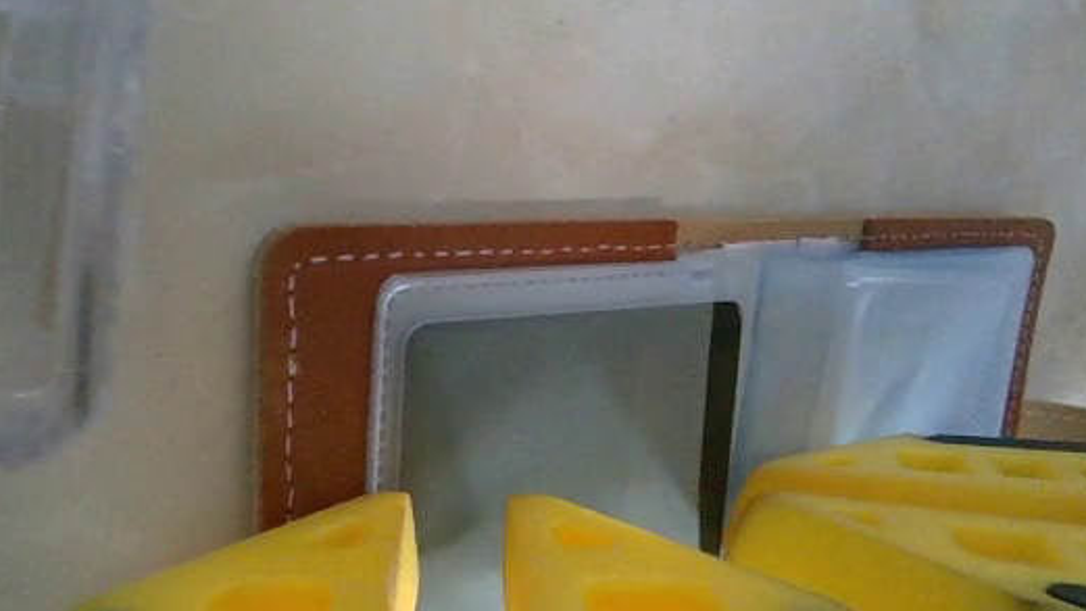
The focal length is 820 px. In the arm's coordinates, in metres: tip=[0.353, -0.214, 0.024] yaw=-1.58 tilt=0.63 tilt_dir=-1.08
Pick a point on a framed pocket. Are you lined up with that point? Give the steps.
Framed pocket: at (557, 405)
Spot straight below the gripper: (434, 516)
Gap right in the picture ≈ 0.017 m
Gap up in the picture ≈ 0.010 m
Picture right, in the arm's axes = (cos(yaw), sin(yaw)) = (cos(-1.58), sin(-1.58)) = (-0.009, -1.000)
Picture up, in the arm's axes = (-sin(yaw), cos(yaw)) = (1.000, -0.009)
Move = gap right × picture right + gap up × picture up = 0.017 × (-0.009, -1.000) + 0.010 × (1.000, -0.009) = (0.010, -0.017) m
Target = tip + move = (0.353, -0.214) + (0.010, -0.017) = (0.363, -0.231) m
Distance to move = √(0.010² + (-0.017)²) = 0.01972 m
Lined up (within 0.02 m)? 0.01972 < 0.02, so yes
